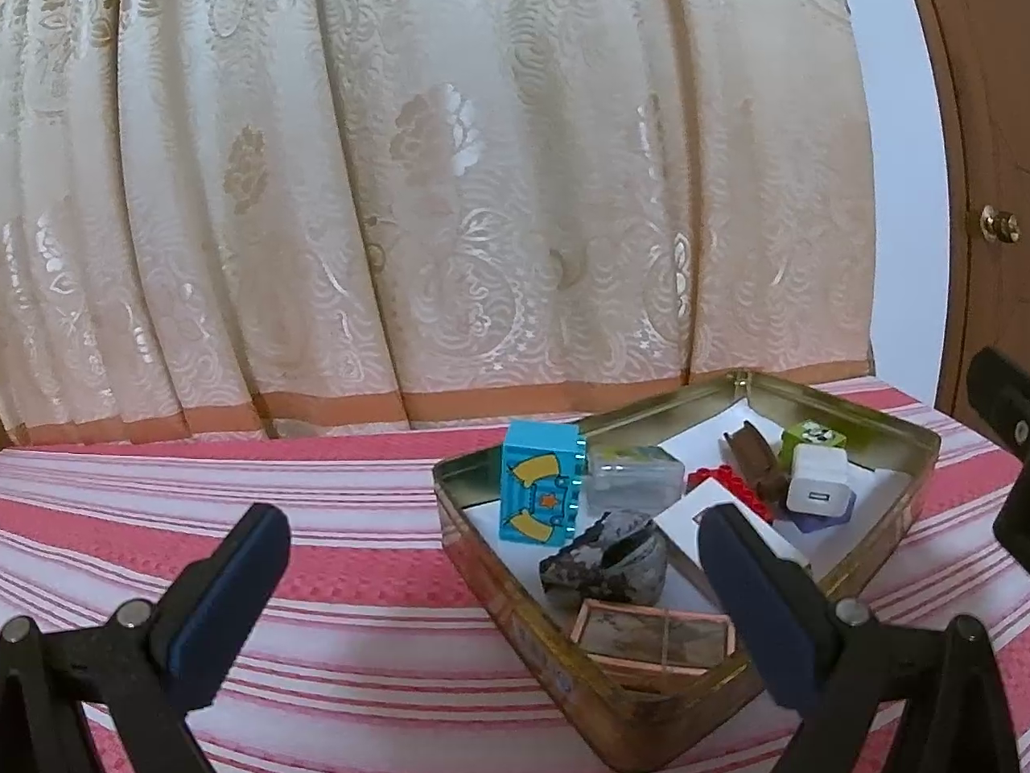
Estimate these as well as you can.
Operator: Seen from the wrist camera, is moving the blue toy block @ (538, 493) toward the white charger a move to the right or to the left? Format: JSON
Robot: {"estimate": "right"}
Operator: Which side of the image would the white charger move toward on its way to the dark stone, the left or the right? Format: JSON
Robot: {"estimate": "left"}
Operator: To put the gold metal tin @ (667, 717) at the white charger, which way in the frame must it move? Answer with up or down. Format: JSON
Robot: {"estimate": "up"}
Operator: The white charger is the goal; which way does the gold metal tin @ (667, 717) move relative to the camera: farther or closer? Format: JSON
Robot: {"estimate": "farther"}
